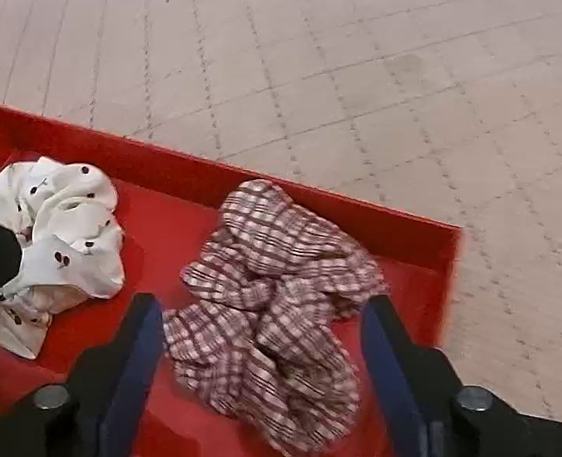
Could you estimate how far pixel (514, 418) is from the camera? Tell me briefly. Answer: Estimated at 7.4 centimetres.
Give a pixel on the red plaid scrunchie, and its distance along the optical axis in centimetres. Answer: (268, 320), 14.9 centimetres
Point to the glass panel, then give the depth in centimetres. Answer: This image doesn't seem to have a glass panel in it.
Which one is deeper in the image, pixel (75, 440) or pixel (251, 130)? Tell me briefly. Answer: I'd go with pixel (251, 130).
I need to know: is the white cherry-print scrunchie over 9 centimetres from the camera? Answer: Yes.
